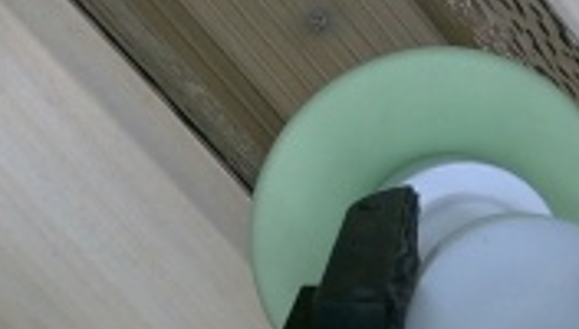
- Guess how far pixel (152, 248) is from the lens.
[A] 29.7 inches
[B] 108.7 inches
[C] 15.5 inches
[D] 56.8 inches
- C
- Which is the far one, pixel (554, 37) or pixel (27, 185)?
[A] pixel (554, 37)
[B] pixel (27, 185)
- B
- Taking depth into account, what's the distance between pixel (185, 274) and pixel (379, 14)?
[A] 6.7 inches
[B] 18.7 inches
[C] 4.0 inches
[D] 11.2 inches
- A
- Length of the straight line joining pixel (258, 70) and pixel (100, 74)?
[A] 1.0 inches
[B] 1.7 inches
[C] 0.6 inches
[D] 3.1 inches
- D
